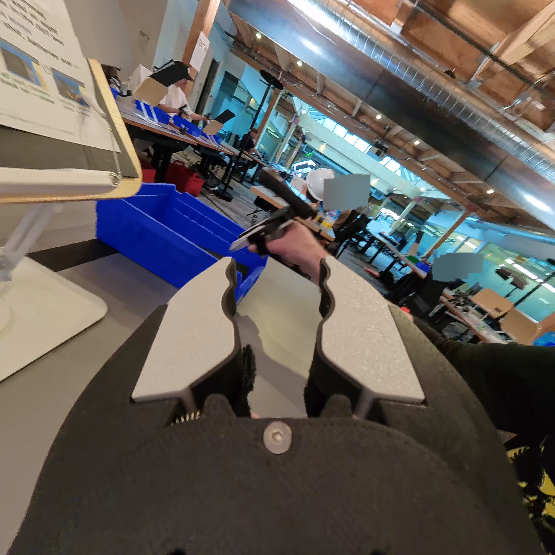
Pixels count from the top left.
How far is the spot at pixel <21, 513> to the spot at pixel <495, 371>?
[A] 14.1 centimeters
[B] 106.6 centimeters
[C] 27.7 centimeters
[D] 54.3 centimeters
[D]
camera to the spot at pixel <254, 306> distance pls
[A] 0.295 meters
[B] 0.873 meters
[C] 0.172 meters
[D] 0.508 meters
[D]
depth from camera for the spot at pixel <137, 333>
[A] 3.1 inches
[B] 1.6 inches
[A]
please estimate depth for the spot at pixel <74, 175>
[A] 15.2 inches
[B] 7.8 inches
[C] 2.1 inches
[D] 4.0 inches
[B]
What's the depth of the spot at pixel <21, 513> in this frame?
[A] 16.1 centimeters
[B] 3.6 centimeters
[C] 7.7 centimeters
[A]
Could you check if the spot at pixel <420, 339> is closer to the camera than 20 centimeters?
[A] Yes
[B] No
[A]
